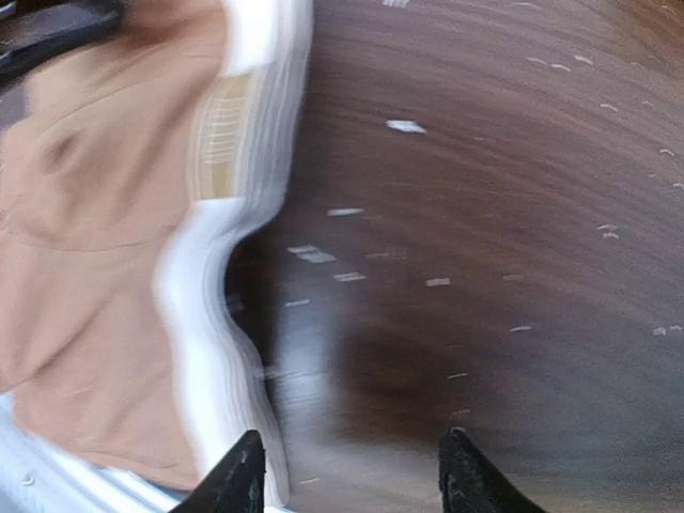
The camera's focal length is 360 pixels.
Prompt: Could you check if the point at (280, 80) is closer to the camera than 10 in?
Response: Yes

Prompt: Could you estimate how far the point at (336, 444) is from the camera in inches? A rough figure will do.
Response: 6 in

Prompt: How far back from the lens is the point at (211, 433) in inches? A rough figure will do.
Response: 6 in

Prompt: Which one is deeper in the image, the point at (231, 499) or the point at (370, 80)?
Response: The point at (370, 80)

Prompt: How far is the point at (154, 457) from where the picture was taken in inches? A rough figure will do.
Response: 6 in

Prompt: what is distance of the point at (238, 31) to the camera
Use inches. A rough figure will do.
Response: 6 in

